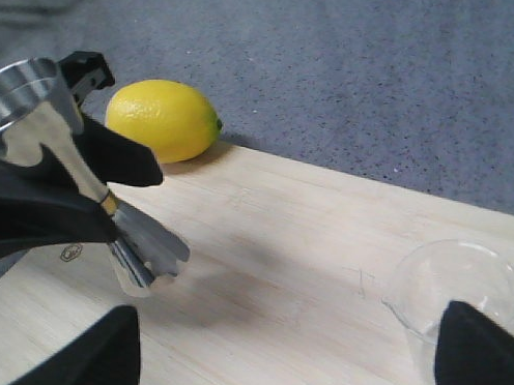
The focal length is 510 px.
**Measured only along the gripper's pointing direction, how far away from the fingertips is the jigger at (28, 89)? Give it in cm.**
11.2 centimetres

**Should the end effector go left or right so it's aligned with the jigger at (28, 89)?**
Left

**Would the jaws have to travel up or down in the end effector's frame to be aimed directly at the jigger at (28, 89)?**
Up

